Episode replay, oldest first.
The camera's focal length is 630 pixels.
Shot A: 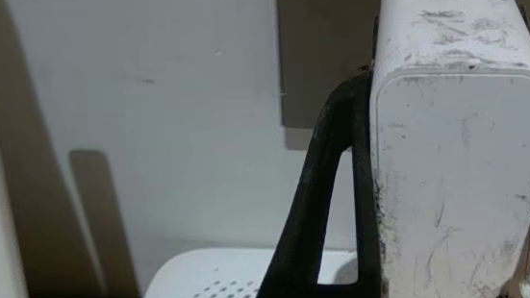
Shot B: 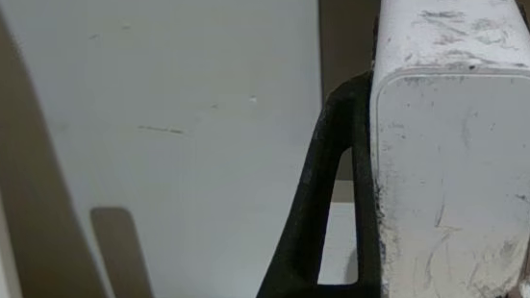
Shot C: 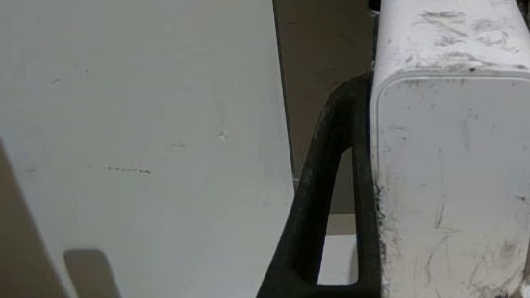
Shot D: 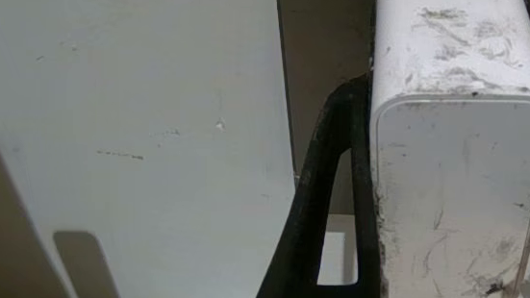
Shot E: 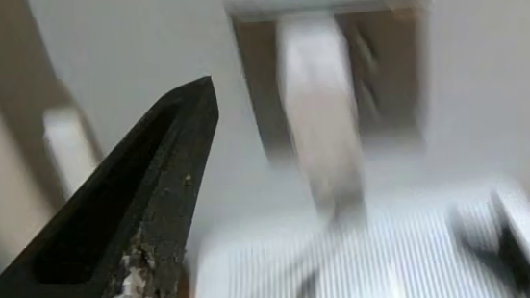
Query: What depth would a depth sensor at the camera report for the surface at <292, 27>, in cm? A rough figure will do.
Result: 28 centimetres
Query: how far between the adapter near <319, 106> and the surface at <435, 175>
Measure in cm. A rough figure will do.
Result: 11 centimetres
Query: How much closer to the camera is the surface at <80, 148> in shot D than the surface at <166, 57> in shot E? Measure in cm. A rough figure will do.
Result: 10 centimetres
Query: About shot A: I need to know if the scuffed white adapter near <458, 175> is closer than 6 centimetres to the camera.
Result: No
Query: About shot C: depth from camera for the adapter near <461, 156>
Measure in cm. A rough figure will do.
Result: 11 centimetres
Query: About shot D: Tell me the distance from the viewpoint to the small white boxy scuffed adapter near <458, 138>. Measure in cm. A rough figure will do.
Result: 10 centimetres
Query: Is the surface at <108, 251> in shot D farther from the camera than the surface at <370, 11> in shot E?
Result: No
